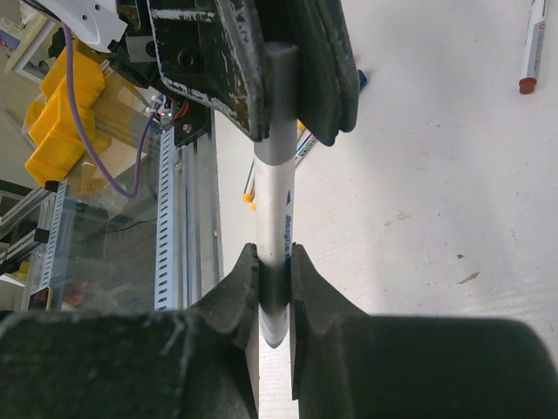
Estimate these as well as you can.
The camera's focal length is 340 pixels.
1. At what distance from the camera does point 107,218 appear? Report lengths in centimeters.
approx. 60.4 centimeters
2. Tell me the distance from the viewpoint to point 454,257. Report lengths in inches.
approx. 9.7 inches
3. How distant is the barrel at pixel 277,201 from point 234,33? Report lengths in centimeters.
approx. 4.9 centimeters
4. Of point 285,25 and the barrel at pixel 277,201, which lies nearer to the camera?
point 285,25
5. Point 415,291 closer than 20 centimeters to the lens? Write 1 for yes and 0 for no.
0
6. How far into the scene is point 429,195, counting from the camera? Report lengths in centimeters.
approx. 27.0 centimeters
